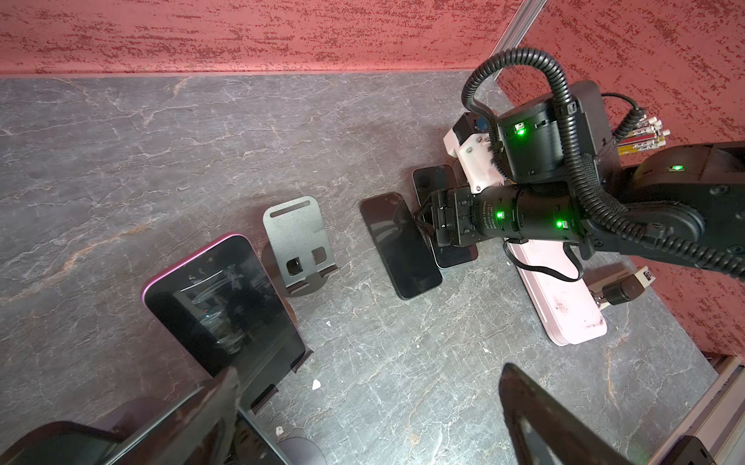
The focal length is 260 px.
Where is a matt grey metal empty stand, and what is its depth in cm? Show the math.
Location: (296, 237)
Opposite edges: (273, 254), (327, 238)
Apparent size = sqrt((327 - 273)^2 + (254 - 238)^2) = 56 px
Real size ≈ 5.6 cm
Distance from the camera = focal length * real size / apparent size = 260 * 5.6 / 56 = 26.0 cm
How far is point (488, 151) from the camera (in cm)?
31.1
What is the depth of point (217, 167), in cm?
36.3
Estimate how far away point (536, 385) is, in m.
0.08
